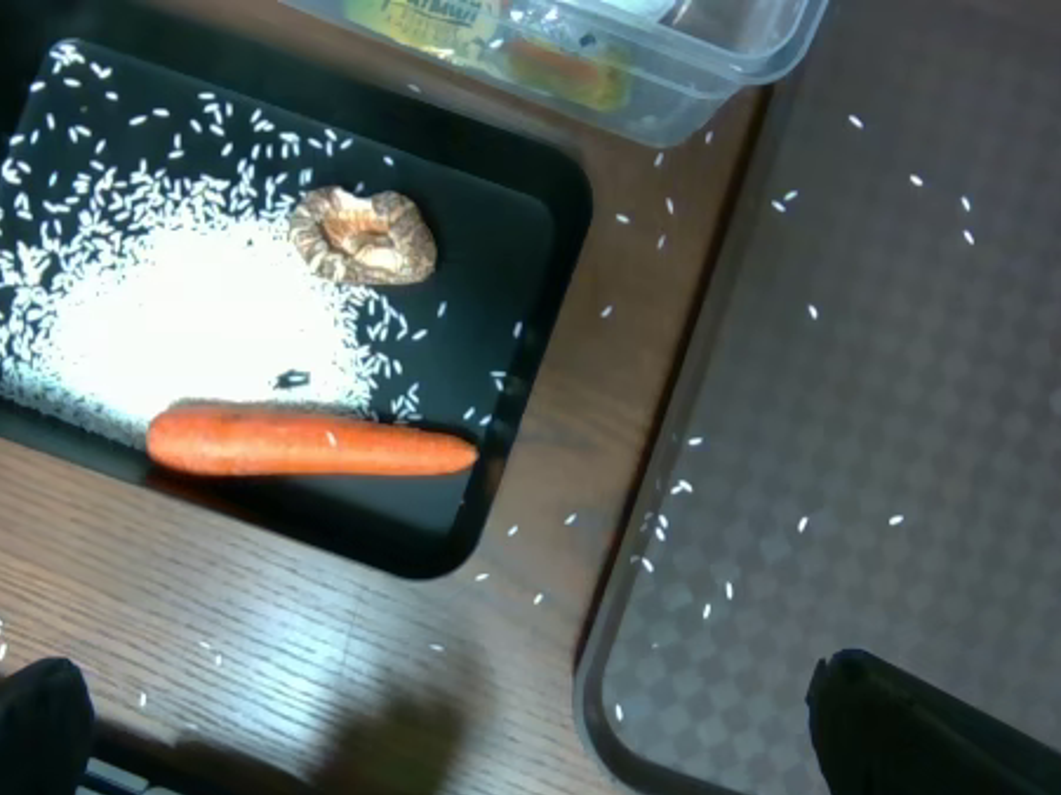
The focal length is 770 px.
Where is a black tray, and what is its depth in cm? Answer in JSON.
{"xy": [497, 186], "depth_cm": 34.9}
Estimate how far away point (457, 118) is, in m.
0.344
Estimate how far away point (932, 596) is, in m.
0.344
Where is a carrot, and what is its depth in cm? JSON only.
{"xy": [208, 438], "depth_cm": 31.9}
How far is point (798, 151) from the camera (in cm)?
34.8
